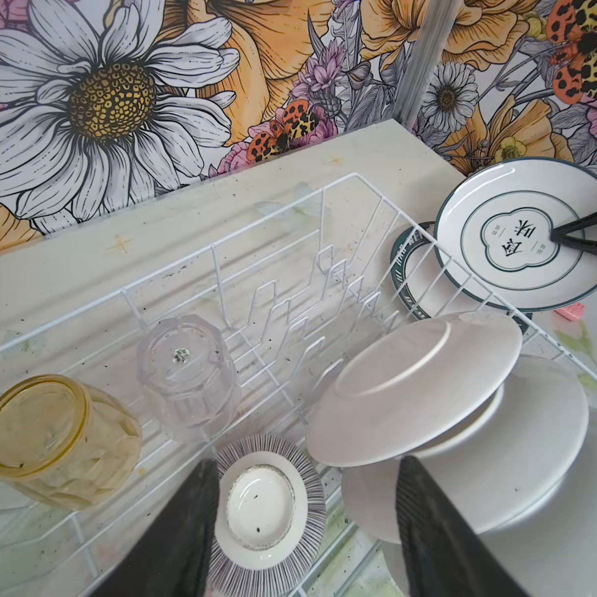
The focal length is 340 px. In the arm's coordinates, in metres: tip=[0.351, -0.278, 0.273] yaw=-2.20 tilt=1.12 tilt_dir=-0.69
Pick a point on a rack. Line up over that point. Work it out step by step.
Rack: pixel (293, 287)
Going straight down, the gripper lands at: (275, 528)
Gap right in the picture ~ 0.013 m
Gap up in the picture ~ 0.253 m
Picture right, in the arm's axes = (cos(yaw), sin(yaw)) = (cos(-2.20), sin(-2.20)) = (-0.589, -0.808)
Picture up, in the arm's axes = (-sin(yaw), cos(yaw)) = (0.808, -0.589)
Move = gap right * picture right + gap up * picture up = 0.013 * (-0.589, -0.808) + 0.253 * (0.808, -0.589) = (0.197, -0.160) m
Goal = tip + move = (0.351, -0.278) + (0.197, -0.160) = (0.548, -0.438) m
Length of the move = sqrt(0.197**2 + (-0.160)**2) = 0.254 m
Lined up already (within 0.02 m)? 0.254 >= 0.02, so no
